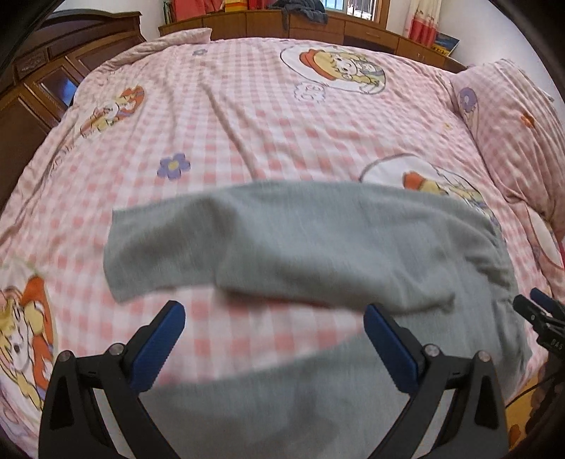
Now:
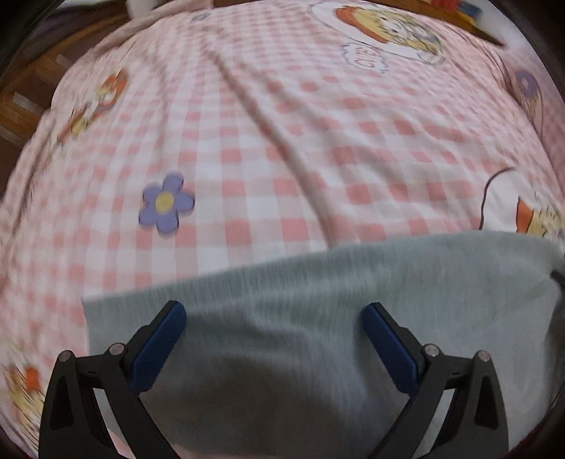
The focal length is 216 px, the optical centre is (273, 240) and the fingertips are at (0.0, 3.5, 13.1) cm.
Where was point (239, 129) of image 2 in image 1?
[217, 136]
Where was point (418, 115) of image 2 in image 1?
[326, 127]
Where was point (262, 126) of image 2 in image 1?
[230, 135]
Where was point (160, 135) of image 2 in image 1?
[171, 135]
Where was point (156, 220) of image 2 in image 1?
[167, 173]
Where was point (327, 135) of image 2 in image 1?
[262, 138]
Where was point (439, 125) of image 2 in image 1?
[341, 131]
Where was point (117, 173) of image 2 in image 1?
[142, 152]
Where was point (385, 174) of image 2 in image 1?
[291, 156]
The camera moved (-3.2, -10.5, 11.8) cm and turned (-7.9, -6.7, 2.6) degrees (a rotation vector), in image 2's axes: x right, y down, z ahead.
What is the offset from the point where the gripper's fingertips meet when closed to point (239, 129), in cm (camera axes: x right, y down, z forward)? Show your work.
In image 1: (217, 136)
Lens distortion: too large to triangulate
Depth ≈ 16.8 cm
Right of the camera ≈ -2.9 cm
Down from the camera ≈ -9.6 cm
Offset = (right, down, depth) - fingertips = (-2.9, -9.6, 16.8) - (0.0, 3.5, 13.1) = (-2.9, -13.1, 3.7) cm
Between the fingers? no
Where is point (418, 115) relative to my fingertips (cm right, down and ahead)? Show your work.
In image 1: (326, 127)
Lens distortion: too large to triangulate
Depth ≈ 15.0 cm
Right of the camera ≈ 14.3 cm
Down from the camera ≈ -12.3 cm
Offset = (right, down, depth) - fingertips = (14.3, -12.3, 15.0) - (0.0, 3.5, 13.1) = (14.3, -15.8, 1.9) cm
Between the fingers? no
